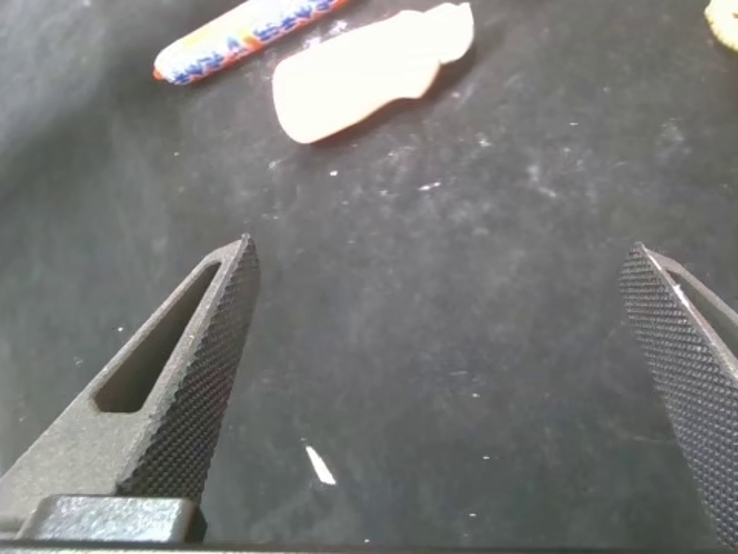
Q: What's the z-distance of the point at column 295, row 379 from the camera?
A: Approx. 25.7 centimeters
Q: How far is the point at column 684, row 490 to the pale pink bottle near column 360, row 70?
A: Approx. 25.0 centimeters
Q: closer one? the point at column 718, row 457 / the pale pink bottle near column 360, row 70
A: The point at column 718, row 457
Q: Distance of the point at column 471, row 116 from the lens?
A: Approx. 26.6 centimeters
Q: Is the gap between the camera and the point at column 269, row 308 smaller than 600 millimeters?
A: Yes
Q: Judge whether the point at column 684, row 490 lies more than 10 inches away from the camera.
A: No
